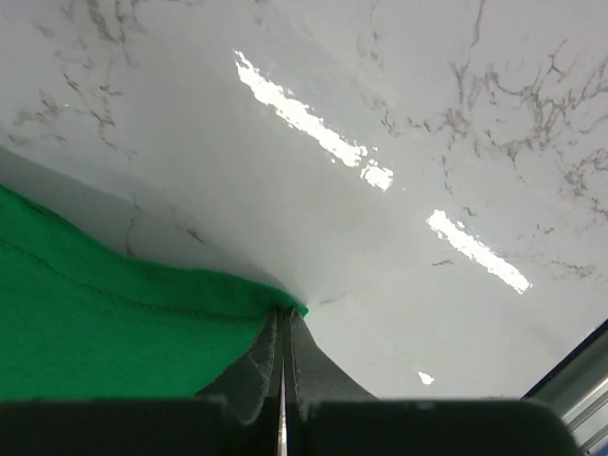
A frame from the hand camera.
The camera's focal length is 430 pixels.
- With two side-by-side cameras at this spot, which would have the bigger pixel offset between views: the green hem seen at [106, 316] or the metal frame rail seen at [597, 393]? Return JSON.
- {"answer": "the green hem"}
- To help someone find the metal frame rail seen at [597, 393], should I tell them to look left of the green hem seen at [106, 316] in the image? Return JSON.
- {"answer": "no"}
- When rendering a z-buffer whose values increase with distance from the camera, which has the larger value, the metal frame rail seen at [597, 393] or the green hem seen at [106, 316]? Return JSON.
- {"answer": "the metal frame rail"}
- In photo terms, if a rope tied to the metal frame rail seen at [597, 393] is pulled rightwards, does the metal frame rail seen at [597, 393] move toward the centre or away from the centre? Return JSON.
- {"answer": "away from the centre"}
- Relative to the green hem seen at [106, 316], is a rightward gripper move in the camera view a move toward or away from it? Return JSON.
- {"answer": "away from"}
